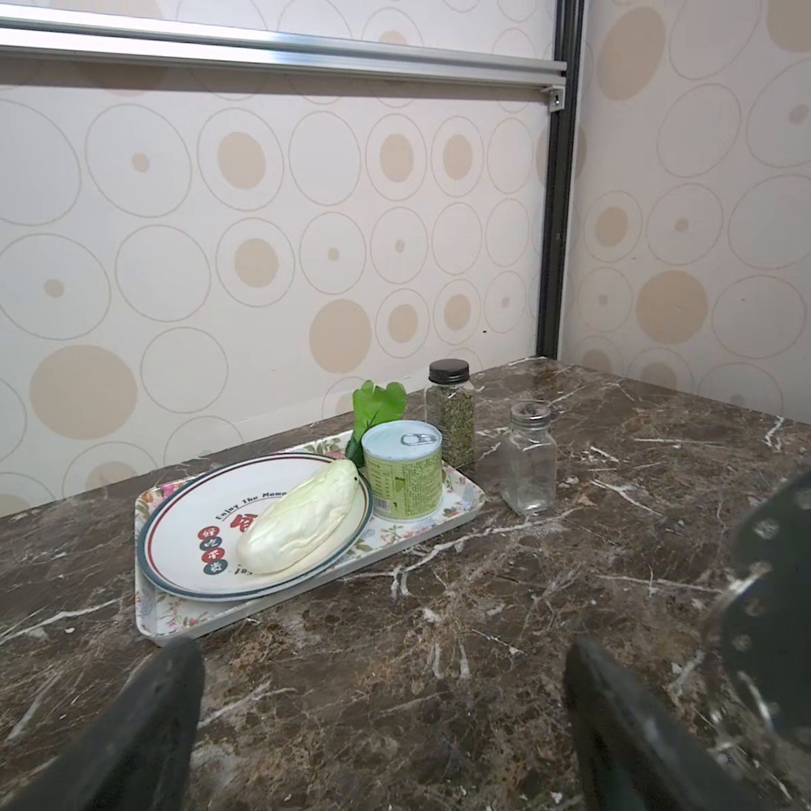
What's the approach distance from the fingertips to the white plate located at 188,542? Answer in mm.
243 mm
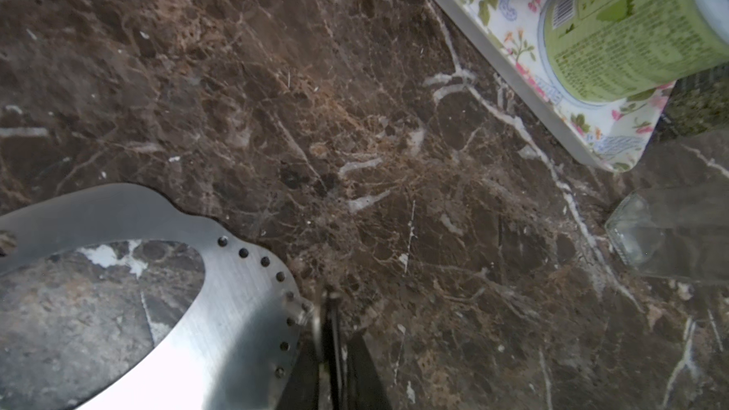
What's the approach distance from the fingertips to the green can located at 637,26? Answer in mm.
86 mm
